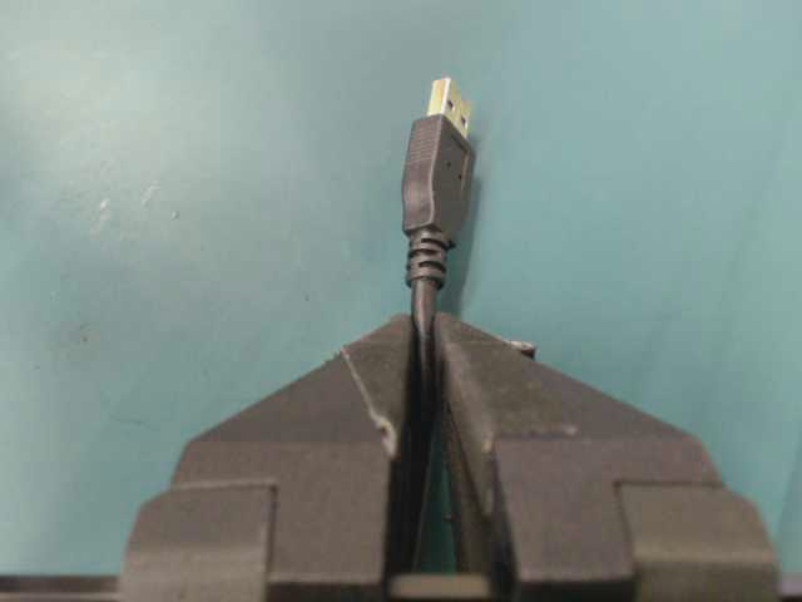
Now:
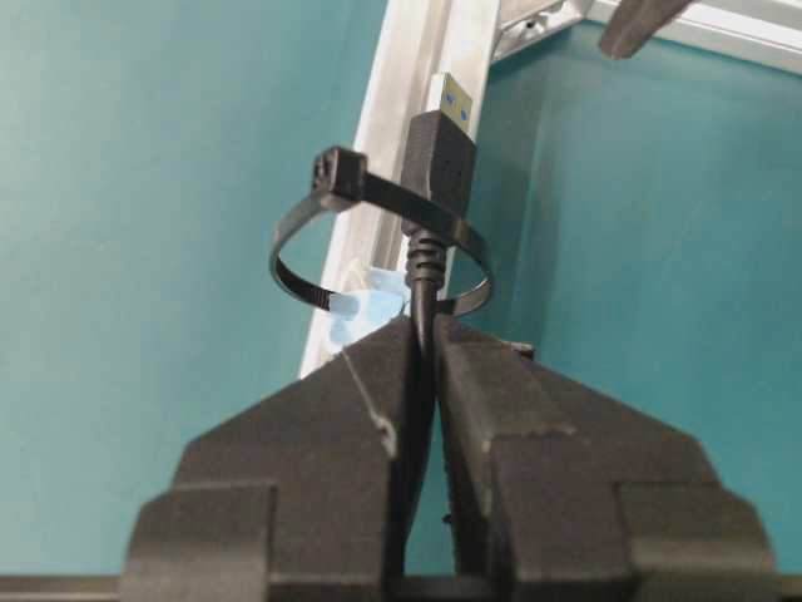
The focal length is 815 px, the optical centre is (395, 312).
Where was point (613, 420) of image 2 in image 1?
on the gripper
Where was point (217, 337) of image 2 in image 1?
hidden
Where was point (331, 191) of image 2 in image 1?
moved
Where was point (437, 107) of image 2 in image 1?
moved
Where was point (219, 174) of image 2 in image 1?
[708, 286]
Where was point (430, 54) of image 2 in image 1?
out of view
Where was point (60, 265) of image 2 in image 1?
hidden
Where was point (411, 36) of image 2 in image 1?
out of view
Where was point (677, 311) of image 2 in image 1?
out of view
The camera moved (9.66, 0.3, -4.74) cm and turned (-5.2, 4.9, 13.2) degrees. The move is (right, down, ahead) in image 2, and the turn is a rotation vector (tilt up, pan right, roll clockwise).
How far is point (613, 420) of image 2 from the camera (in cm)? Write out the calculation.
Match in image 1: it moves with the camera, so can't triangulate
Depth by eye ≈ 8.9 cm
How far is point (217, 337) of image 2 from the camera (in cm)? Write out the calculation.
Match in image 1: hidden, so can't triangulate
Depth by eye ≈ 21.1 cm
